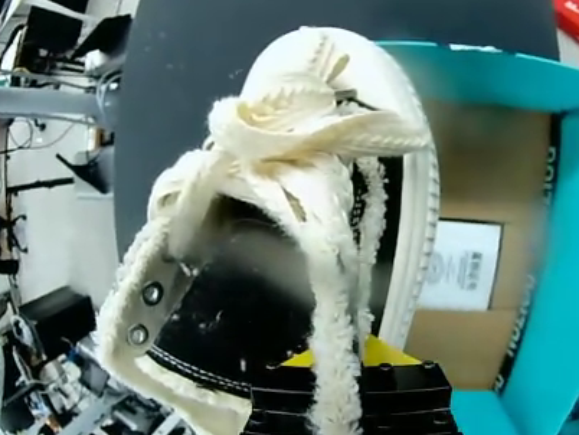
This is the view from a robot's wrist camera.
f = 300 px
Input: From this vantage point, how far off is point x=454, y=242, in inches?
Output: 12.4 inches from the camera.
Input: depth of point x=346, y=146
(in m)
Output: I'd estimate 0.090 metres.
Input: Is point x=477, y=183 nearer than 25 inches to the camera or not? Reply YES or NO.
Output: YES
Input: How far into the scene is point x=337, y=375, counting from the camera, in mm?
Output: Point x=337, y=375 sits about 71 millimetres away.
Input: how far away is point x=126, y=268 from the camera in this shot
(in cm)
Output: It's roughly 9.2 centimetres from the lens.
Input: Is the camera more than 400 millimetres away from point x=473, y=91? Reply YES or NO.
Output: NO
